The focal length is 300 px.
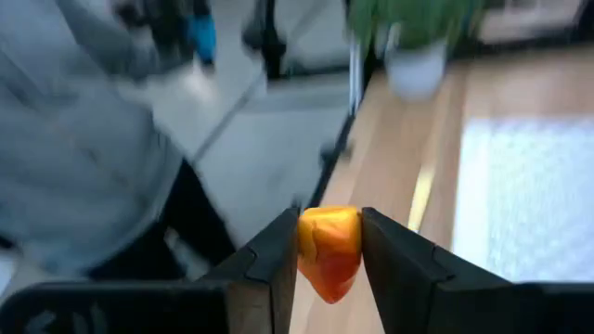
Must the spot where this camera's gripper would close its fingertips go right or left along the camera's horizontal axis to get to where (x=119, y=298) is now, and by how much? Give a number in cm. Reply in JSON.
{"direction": "left", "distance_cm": 3.1}

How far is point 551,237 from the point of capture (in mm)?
185

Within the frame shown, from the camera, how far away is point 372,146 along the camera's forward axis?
479 millimetres

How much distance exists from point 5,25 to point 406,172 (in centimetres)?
54.7

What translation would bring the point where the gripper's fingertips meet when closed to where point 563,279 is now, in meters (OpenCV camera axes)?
(0.142, 0.045, 0.060)

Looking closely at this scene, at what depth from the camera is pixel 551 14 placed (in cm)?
49.8

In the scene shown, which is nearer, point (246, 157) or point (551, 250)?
point (551, 250)

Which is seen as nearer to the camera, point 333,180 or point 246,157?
point 333,180

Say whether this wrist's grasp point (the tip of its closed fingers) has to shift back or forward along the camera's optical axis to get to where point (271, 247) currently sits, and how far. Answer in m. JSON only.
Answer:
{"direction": "back", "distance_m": 0.037}

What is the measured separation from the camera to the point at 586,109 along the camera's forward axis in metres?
0.375

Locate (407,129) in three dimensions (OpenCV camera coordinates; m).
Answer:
(0.173, -0.063, 0.471)

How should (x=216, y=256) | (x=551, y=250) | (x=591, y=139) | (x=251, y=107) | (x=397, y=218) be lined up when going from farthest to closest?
1. (x=251, y=107)
2. (x=216, y=256)
3. (x=397, y=218)
4. (x=591, y=139)
5. (x=551, y=250)

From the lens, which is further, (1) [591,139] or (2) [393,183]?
(2) [393,183]

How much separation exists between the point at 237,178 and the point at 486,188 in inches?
69.99

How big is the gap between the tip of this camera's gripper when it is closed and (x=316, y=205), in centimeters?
33.8

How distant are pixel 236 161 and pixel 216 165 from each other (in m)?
0.171

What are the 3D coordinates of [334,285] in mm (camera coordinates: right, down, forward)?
(13, 43, 109)

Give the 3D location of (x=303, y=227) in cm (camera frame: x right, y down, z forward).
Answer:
(0.2, 2.0, 10.3)

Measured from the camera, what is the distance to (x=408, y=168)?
1.385ft

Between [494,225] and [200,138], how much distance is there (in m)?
2.408

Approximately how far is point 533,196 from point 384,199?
20.7 centimetres

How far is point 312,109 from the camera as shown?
6.890 feet

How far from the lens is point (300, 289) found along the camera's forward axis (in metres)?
0.375

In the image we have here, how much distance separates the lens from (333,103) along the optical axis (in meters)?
2.042

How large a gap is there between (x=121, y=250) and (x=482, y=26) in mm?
792

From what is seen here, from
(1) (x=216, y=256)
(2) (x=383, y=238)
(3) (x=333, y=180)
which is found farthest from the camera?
(1) (x=216, y=256)

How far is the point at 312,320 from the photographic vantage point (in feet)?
1.130
